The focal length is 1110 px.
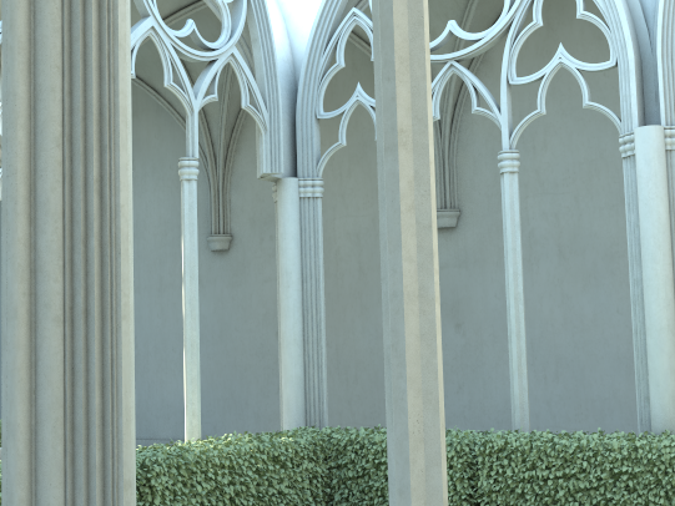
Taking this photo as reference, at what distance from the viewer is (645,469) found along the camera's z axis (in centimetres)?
1066

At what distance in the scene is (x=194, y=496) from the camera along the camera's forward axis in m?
10.6

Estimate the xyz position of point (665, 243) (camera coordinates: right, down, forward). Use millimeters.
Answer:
(3335, -96, 11518)

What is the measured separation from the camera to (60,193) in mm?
4454

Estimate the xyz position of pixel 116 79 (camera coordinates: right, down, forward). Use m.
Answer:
(-0.91, -0.72, 4.53)

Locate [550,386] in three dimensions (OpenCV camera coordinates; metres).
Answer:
(3.17, 2.00, 16.74)

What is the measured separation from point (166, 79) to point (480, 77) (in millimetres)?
6911

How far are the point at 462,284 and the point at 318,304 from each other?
4.21 metres

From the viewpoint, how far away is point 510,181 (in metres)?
12.7

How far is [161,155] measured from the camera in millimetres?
21285

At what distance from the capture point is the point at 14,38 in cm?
447

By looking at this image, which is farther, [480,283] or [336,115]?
[480,283]

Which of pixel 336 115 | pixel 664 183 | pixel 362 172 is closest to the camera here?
pixel 664 183

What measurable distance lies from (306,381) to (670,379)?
14.9 ft

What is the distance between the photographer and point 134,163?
21.7 metres

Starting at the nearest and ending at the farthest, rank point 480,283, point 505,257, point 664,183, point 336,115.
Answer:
point 664,183 < point 505,257 < point 336,115 < point 480,283

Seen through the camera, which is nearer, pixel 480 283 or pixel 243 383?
pixel 480 283

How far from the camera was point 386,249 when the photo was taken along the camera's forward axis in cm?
376

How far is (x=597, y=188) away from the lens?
16558 mm

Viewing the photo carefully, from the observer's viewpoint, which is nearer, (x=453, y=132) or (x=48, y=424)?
(x=48, y=424)

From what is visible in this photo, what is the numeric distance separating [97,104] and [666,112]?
8524mm

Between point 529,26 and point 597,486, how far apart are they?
517cm

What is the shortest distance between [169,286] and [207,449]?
10434mm
